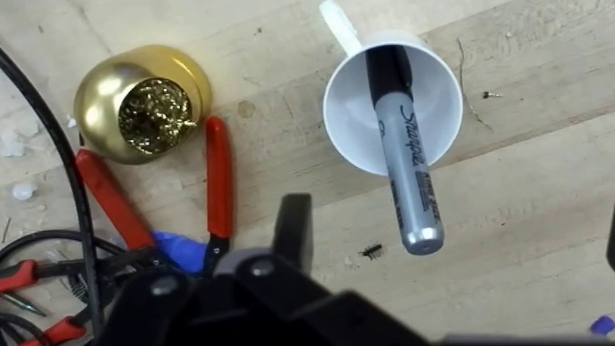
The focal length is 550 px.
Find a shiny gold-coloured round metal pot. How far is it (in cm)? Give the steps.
Position in the image: (149, 65)
Edges: (81, 134), (203, 73)
Span in pixels = sqrt((203 - 81)**2 + (134 - 73)**2) = 136 px
Physical span ~ 8.3 cm
Distance = focal length * physical span / span in pixels = 550 * 8.3 / 136 = 33.6 cm
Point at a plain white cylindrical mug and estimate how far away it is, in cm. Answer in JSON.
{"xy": [350, 122], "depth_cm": 31.9}
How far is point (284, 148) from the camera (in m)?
0.39
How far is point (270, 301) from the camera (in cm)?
10.4
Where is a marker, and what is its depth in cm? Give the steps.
Position in the image: (387, 61)
Edges: (385, 154), (422, 146)
Span in pixels = sqrt((422 - 385)**2 + (154 - 146)**2) = 38 px
Physical span ~ 2.0 cm
Distance = focal length * physical span / span in pixels = 550 * 2.0 / 38 = 28.9 cm
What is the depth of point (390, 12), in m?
0.35
